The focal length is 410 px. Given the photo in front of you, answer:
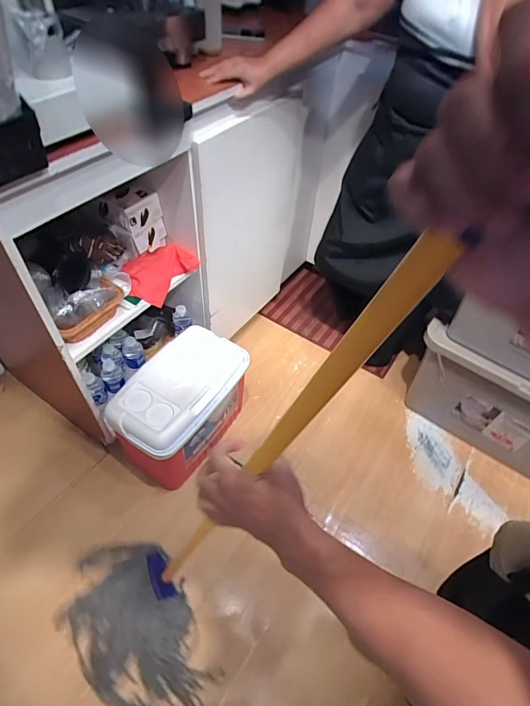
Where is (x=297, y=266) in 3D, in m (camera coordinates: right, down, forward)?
(0.146, -0.390, 1.837)

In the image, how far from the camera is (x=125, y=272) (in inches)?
41.85

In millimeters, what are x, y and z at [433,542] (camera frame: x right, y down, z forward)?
(497, 560, 1202)

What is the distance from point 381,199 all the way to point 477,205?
1046 millimetres

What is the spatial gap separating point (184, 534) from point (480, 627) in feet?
3.455

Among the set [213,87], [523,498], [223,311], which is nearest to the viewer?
[213,87]

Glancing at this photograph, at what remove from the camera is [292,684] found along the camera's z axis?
995 mm

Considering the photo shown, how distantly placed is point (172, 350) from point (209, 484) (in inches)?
30.51

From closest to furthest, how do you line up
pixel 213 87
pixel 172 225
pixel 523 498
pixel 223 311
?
pixel 213 87 → pixel 172 225 → pixel 523 498 → pixel 223 311

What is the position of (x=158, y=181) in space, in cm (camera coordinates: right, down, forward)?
(-26.2, -42.4, 100.7)

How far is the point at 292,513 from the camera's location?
39.1 cm

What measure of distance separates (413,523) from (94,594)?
921 millimetres

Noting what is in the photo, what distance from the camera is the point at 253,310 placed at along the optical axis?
179.4 centimetres

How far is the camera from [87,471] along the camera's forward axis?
1.288m

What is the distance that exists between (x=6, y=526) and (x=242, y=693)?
2.576ft

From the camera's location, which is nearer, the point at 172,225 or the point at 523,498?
the point at 172,225

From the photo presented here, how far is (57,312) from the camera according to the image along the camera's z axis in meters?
0.938

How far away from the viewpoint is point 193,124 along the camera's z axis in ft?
2.979

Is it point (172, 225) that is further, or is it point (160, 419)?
point (172, 225)

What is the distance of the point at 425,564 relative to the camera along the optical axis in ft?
3.803

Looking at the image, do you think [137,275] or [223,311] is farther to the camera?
[223,311]

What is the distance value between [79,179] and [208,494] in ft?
1.990

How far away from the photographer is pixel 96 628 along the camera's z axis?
3.274ft
